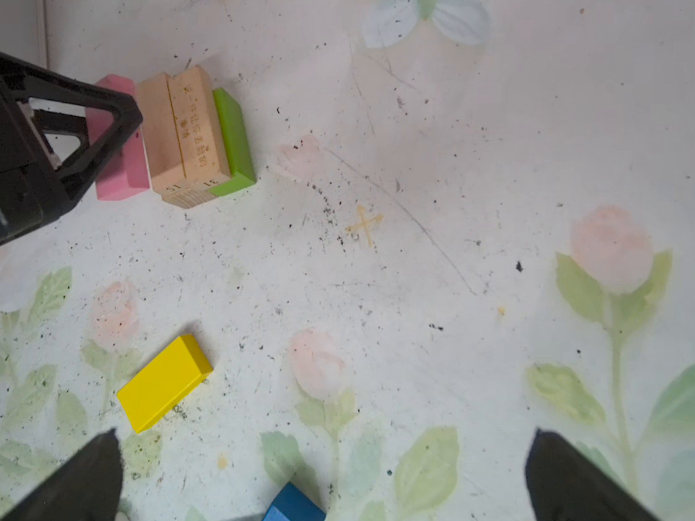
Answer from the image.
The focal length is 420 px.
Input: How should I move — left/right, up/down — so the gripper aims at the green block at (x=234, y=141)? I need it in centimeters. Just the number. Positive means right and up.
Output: -5.8, +0.4
